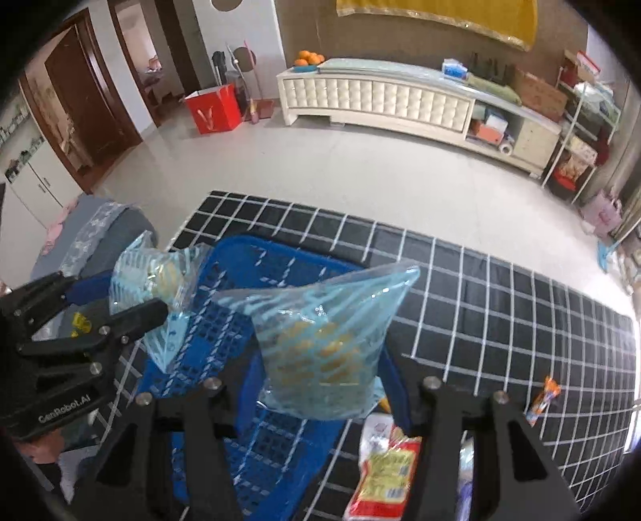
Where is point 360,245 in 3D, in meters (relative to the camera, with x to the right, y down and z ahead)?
(0.053, -0.037, 0.333)

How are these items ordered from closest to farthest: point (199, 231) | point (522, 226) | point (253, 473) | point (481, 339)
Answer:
point (253, 473), point (481, 339), point (199, 231), point (522, 226)

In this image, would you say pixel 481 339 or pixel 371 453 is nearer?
pixel 371 453

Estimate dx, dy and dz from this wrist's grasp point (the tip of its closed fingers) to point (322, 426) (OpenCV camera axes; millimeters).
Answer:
(0, 126, 93)

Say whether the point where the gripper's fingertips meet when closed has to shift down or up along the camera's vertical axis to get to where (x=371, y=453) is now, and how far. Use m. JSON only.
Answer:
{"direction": "down", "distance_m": 0.150}

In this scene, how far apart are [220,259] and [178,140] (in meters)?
2.052

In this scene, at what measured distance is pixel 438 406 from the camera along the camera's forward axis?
0.198 feet

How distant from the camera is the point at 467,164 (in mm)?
1077

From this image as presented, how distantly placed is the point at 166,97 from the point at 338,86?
11.015ft

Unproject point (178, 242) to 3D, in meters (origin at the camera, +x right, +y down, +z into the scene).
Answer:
(-0.251, -0.052, 0.372)

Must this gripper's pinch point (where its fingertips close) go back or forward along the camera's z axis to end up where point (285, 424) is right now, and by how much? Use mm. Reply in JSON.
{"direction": "forward", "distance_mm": 95}

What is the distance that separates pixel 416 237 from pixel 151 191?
1620 millimetres

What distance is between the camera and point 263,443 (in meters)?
0.214

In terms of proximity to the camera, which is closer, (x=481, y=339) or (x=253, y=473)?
(x=253, y=473)

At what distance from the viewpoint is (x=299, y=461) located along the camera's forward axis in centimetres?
20.2

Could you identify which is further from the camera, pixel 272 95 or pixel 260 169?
pixel 272 95

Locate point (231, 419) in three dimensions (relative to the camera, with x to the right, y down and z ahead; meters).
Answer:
(-0.027, 0.044, 0.061)

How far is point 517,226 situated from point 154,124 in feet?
10.951

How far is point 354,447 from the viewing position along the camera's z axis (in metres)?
0.207

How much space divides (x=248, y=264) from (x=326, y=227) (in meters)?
0.137

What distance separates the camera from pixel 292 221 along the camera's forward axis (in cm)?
36.8

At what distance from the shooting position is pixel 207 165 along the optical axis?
1276 millimetres

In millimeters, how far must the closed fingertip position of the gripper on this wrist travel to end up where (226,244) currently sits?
157

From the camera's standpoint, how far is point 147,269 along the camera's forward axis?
115mm

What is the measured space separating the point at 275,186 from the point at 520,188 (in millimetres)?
1337

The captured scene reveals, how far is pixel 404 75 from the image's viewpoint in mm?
893

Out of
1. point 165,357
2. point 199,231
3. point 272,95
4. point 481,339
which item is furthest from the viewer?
point 272,95
